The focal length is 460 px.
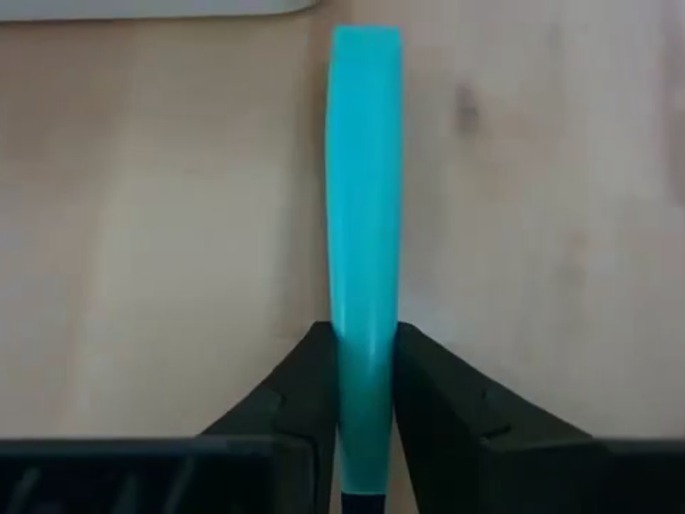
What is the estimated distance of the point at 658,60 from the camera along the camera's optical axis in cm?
14.5

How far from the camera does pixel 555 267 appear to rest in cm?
12.3

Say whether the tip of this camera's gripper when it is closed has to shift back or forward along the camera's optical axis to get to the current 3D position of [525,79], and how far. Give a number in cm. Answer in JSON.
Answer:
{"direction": "forward", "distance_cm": 2.6}

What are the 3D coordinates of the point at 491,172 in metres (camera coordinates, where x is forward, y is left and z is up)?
(0.127, -0.040, 0.023)

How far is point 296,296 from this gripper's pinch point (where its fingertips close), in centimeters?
2.0

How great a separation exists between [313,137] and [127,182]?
0.156 feet

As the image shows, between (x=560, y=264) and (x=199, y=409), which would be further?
(x=560, y=264)

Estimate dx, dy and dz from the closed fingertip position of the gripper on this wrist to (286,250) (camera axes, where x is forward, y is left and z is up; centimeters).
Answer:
(0.3, 1.9, 2.2)

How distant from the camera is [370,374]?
3.61 inches

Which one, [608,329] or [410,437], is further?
[608,329]

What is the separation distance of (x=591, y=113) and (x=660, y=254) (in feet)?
0.145

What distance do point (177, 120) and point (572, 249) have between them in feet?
0.356

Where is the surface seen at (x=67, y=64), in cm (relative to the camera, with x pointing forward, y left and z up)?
(11.5, 7.1, 4.9)

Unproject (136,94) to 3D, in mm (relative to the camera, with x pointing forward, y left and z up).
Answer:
(116, 53, 42)

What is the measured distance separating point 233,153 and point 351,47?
3.8 centimetres

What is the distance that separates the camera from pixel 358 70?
103 millimetres

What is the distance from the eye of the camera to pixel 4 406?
95 millimetres

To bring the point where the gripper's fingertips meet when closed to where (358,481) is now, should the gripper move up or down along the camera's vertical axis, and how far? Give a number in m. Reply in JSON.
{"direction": "down", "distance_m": 0.025}

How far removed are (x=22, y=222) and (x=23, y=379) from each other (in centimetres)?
3.6

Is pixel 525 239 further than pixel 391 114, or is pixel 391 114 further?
pixel 525 239

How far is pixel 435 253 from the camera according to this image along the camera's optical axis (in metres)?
0.118

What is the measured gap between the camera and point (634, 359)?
0.120 m

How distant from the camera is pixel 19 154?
0.108 m

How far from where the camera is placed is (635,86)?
0.141 metres
